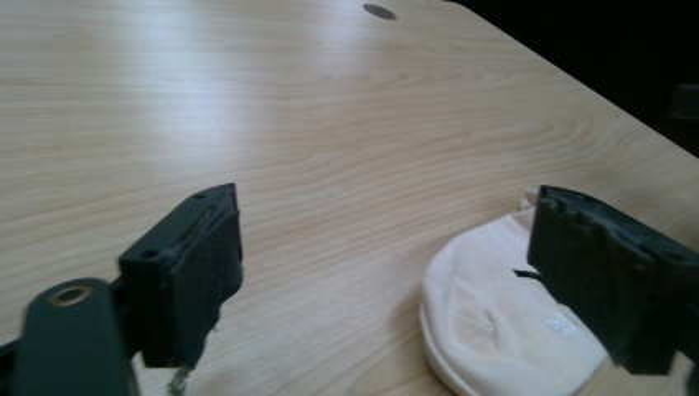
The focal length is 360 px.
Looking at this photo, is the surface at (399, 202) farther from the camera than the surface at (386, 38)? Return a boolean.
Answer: False
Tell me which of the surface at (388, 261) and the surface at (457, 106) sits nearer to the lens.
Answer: The surface at (388, 261).
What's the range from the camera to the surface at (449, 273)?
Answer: 16.7 centimetres.
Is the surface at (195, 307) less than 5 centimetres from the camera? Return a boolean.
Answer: False
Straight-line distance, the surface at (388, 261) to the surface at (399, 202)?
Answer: 4.8 centimetres.
